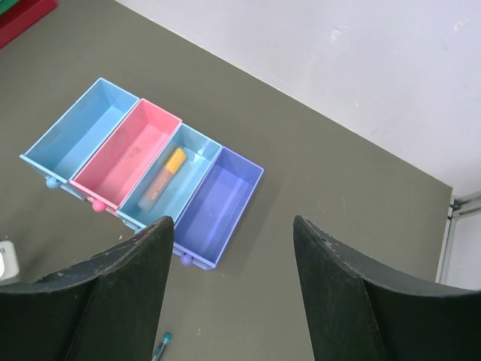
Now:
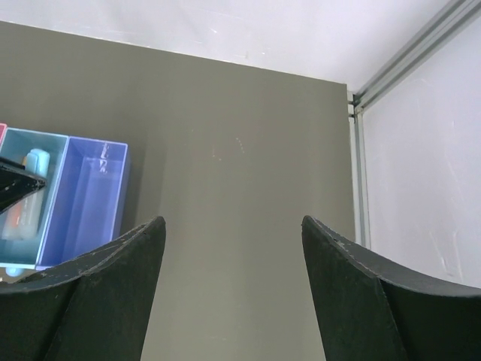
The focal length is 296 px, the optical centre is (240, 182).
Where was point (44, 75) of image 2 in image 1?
[208, 92]
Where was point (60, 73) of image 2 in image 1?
[220, 94]
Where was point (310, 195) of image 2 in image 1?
hidden
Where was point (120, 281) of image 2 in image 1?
on the gripper
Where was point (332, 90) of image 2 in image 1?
[438, 188]
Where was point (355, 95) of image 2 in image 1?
[456, 201]
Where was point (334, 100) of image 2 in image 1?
[437, 198]
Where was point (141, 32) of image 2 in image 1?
[295, 85]
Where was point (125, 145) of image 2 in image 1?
[262, 170]
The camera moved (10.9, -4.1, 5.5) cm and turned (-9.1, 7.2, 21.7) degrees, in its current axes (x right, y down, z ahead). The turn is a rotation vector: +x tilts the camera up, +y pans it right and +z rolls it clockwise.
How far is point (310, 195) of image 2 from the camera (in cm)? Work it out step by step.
Same point in image 1: hidden, so can't triangulate
Estimated depth ≈ 50.7 cm
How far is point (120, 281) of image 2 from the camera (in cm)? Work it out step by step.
Same point in image 1: it moves with the camera, so can't triangulate
Estimated depth ≈ 9.2 cm
